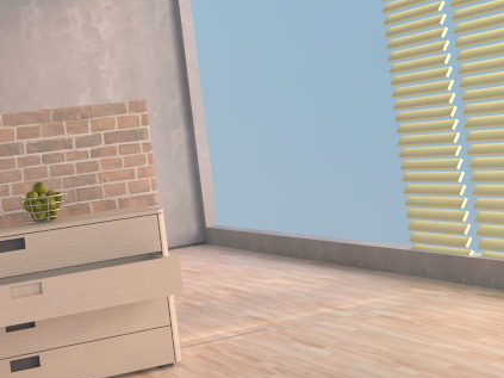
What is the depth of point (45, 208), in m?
4.06
